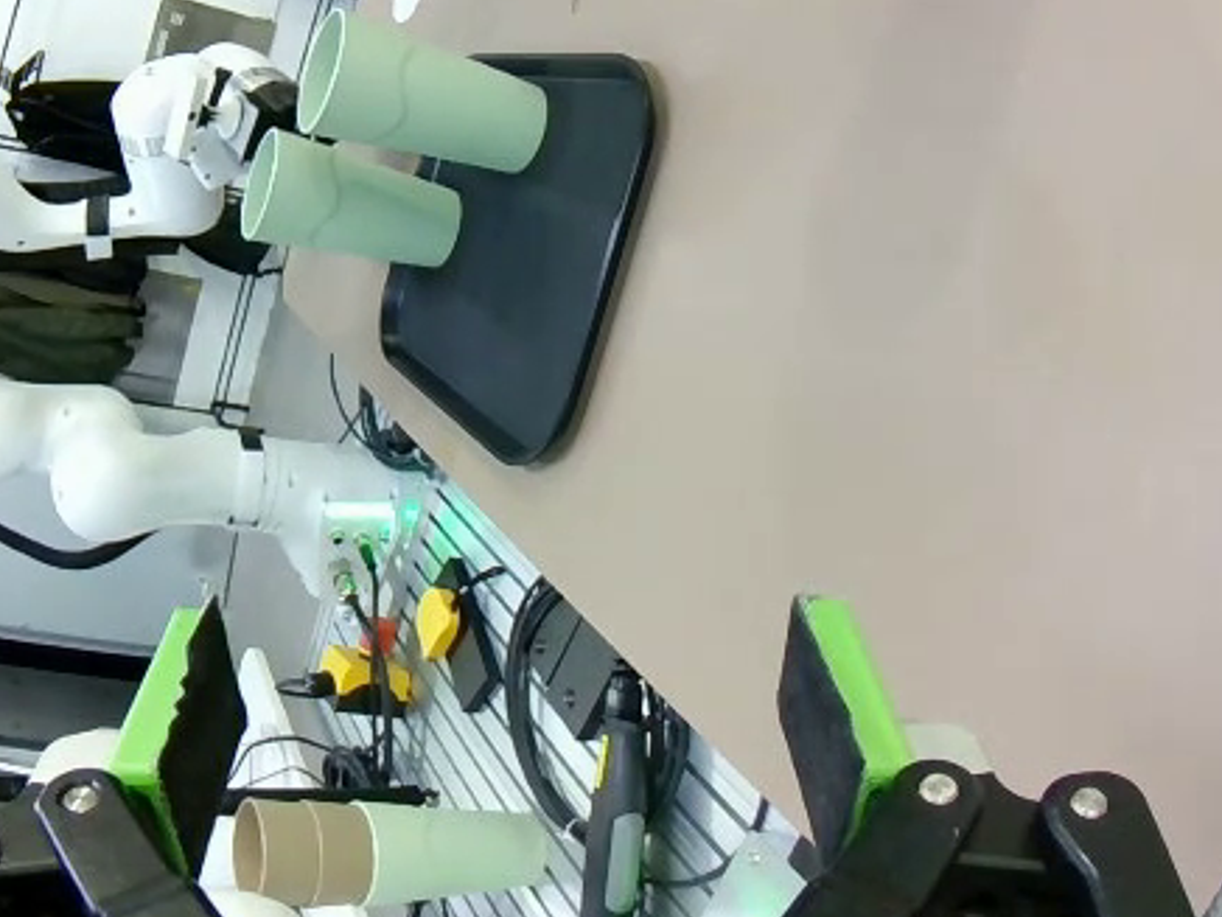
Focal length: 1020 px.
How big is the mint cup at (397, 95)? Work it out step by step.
Real size ≈ 17.1 cm
Opposite edges: (307, 65), (538, 142)
Size in the image = √((538 - 307)² + (142 - 65)²) = 243 px
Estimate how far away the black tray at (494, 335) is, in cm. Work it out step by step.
Real size ≈ 26.5 cm
Opposite edges: (460, 426), (565, 56)
Size in the image = √((565 - 460)² + (426 - 56)²) = 385 px
Depth = focal length × real size / size in the image = 1020 × 26.5 / 385 = 70.2 cm
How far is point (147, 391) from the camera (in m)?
4.58
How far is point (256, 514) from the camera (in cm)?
109.3
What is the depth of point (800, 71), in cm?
47.3
